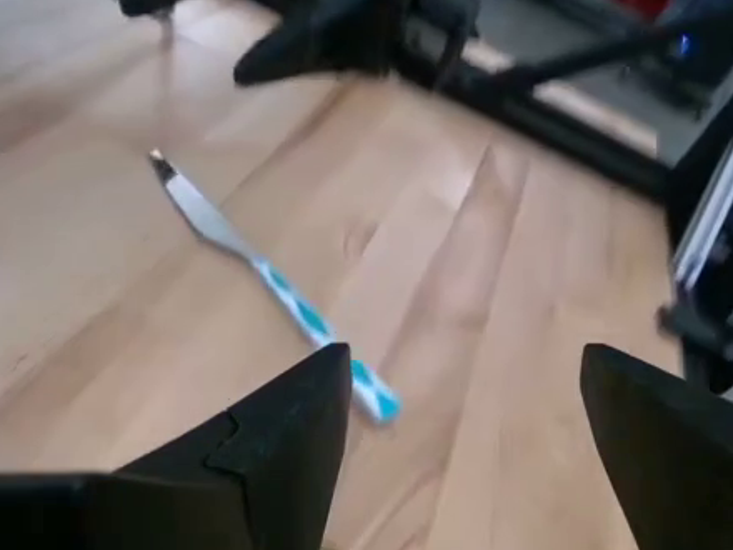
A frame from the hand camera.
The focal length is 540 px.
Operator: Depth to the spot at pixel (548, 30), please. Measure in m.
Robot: 3.484 meters
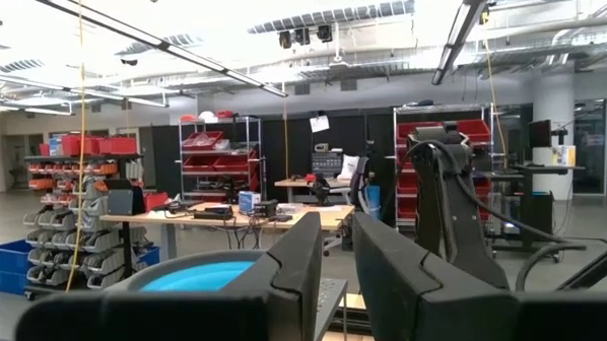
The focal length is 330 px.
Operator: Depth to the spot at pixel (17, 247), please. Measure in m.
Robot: 3.035 meters
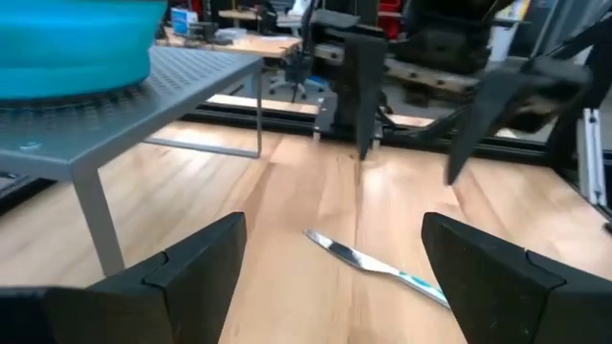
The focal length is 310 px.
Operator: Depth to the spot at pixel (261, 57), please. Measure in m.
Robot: 0.413 meters
